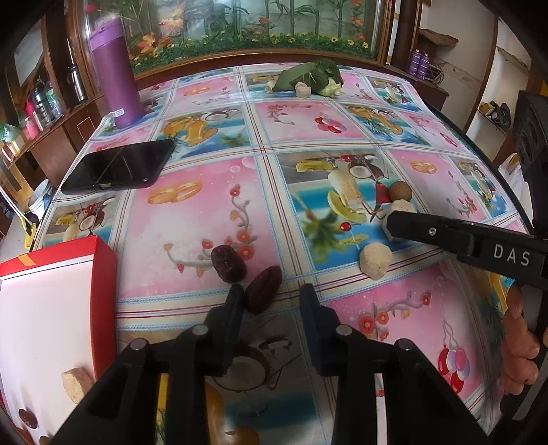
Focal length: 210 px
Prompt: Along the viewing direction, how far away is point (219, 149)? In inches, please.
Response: Around 8.2in

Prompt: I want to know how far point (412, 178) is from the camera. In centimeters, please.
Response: Around 19.2cm

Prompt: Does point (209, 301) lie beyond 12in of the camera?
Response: No

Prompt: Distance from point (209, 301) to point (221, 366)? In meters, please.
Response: Around 0.066m

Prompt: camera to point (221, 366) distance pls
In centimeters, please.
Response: Around 6.2cm

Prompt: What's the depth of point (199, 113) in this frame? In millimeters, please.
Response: Around 267mm

